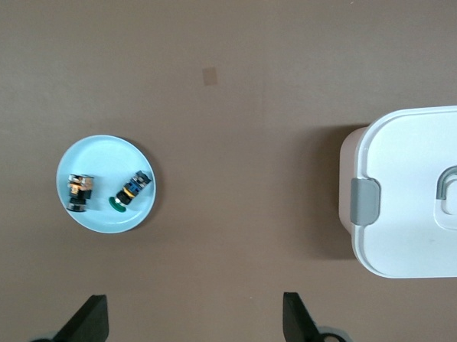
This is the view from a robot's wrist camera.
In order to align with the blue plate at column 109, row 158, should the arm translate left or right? left
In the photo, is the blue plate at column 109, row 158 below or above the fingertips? above
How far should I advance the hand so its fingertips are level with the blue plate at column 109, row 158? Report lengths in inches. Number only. 15.6
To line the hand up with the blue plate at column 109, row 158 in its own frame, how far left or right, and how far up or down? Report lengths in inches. 7.5 left, then 3.2 up
